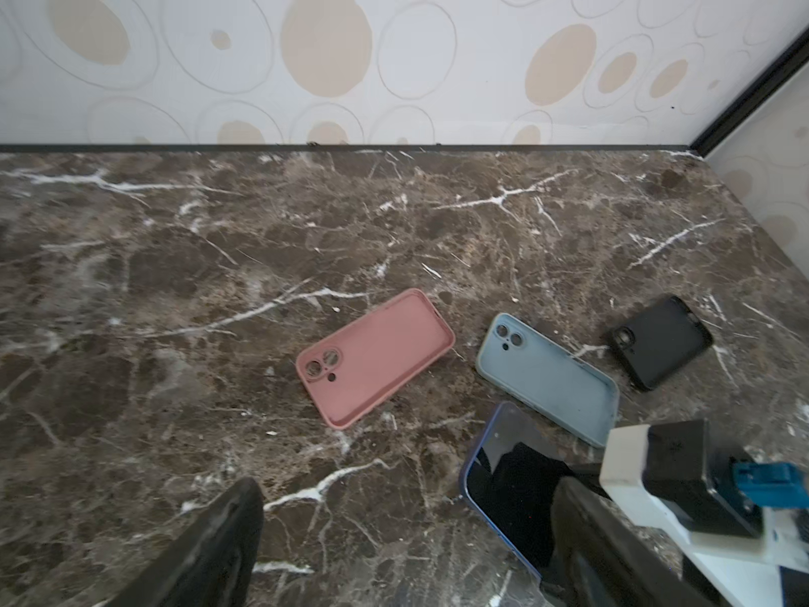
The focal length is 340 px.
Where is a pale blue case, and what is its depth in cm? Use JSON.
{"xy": [534, 370], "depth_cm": 36.0}
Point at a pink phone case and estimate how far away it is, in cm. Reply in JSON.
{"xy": [355, 367], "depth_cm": 31.9}
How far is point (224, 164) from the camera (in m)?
0.402
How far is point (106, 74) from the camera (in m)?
0.351
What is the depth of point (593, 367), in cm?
36.9
